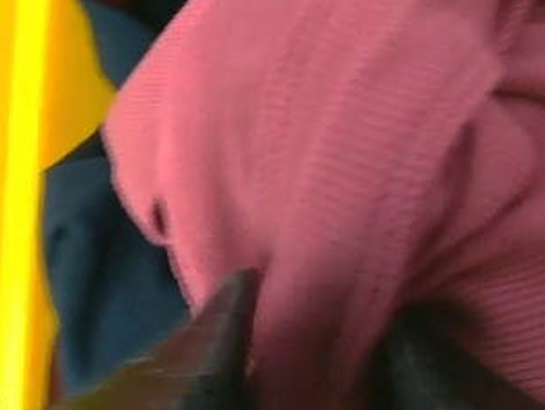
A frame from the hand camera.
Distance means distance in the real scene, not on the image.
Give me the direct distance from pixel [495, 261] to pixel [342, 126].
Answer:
3.5 cm
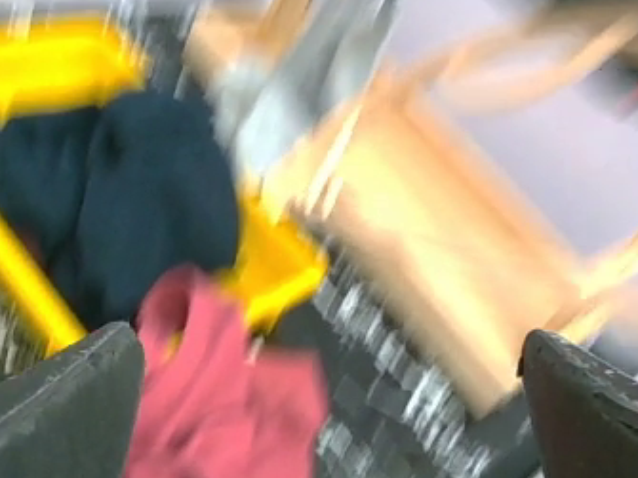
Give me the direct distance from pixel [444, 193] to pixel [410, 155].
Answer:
7.1 cm
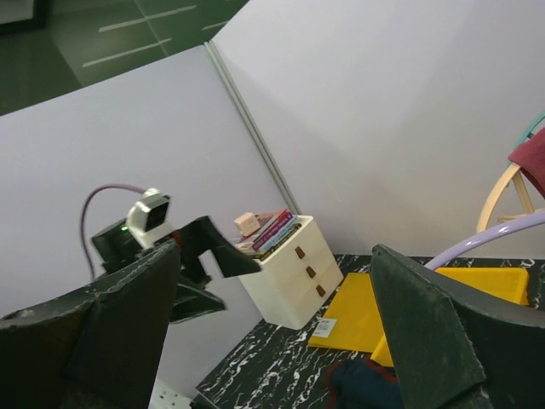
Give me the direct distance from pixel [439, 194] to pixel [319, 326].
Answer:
50.2 cm
